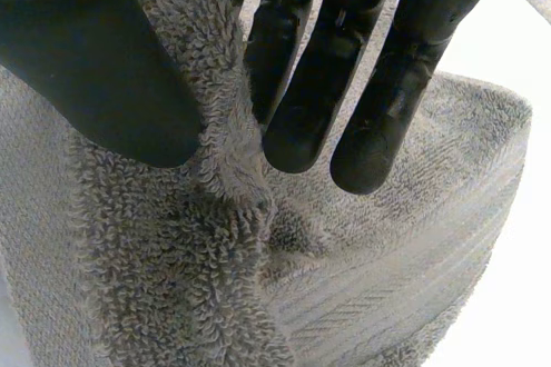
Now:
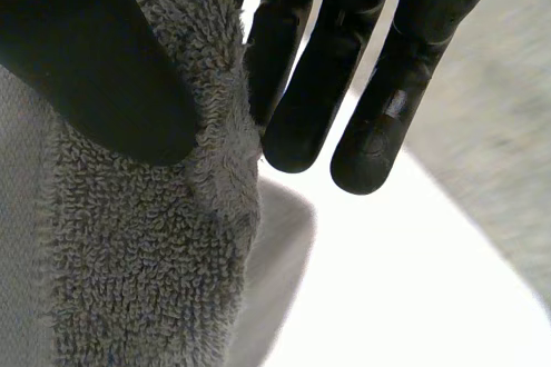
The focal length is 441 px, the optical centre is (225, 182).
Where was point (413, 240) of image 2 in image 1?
out of view
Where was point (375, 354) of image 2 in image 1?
[534, 304]
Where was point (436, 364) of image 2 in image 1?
out of view
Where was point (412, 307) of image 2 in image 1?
out of view
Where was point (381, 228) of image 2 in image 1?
[537, 166]
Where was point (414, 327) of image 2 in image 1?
out of view
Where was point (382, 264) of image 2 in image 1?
[539, 205]
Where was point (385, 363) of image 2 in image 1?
[546, 314]
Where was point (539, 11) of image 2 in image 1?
out of view
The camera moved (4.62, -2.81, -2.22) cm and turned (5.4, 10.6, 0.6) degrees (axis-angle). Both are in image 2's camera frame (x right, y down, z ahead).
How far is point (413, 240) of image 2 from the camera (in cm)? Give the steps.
Match in image 1: out of view, so can't triangulate
Depth ≈ 51.2 cm
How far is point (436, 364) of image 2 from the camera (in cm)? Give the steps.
Match in image 1: out of view, so can't triangulate
Depth ≈ 44.1 cm
